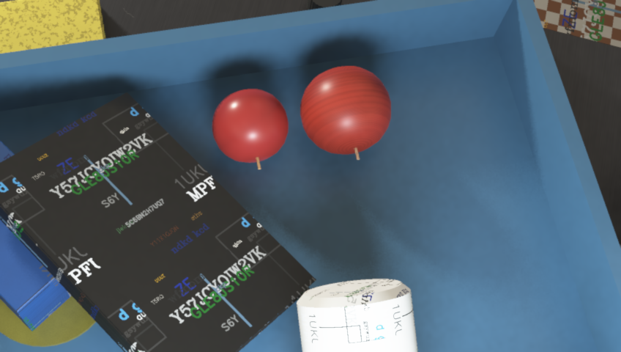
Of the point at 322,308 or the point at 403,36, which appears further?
the point at 403,36

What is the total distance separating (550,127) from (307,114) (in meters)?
0.208

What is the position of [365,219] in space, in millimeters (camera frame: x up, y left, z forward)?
(-37, -47, 816)

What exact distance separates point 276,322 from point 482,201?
21.2 centimetres

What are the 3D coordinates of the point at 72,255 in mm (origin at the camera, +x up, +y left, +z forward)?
(-57, 171, 684)

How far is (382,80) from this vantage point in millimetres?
869

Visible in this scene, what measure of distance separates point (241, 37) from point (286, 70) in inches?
3.15

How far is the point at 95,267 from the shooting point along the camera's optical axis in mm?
685

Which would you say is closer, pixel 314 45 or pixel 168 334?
pixel 168 334

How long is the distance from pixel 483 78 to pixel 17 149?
422 millimetres

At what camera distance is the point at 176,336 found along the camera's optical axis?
2.218 ft

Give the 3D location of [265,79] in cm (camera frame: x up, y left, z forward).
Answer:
(8.7, 4.1, 85.8)

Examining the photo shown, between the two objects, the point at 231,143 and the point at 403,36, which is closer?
the point at 231,143

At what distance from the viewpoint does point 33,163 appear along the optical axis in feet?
2.349

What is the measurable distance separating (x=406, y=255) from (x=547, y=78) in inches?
7.56

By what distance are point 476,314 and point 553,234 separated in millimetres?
104

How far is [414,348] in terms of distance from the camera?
26.66 inches

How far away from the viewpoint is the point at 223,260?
72.7 centimetres

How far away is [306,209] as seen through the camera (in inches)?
32.05

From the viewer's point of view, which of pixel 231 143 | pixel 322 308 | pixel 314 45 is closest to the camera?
pixel 322 308

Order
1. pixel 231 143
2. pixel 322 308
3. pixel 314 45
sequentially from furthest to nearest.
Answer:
pixel 314 45 → pixel 231 143 → pixel 322 308

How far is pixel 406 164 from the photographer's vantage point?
0.839 metres

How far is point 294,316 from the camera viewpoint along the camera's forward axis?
77.8cm
